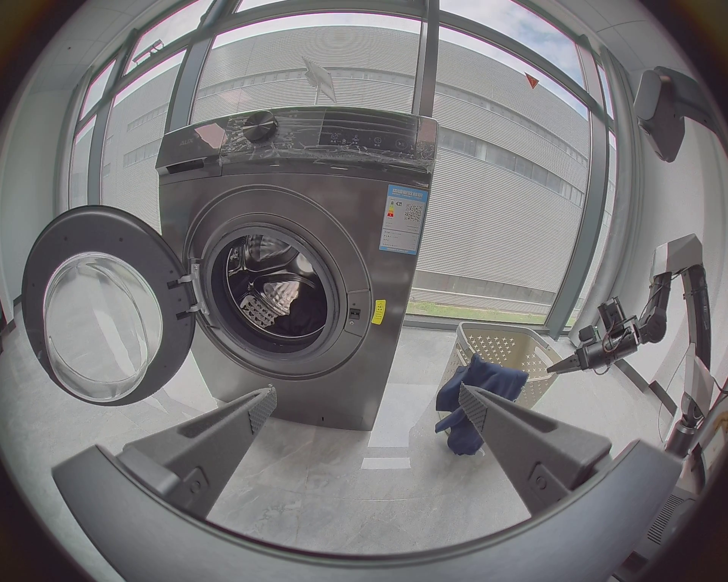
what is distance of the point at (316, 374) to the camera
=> Looks like 46.4 cm.
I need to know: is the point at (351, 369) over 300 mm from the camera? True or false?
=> true
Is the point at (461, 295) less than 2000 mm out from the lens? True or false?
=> true
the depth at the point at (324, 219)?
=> That's 32.1 cm.
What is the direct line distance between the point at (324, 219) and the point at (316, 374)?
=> About 36.4 cm.
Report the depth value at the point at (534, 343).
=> About 60.8 cm.
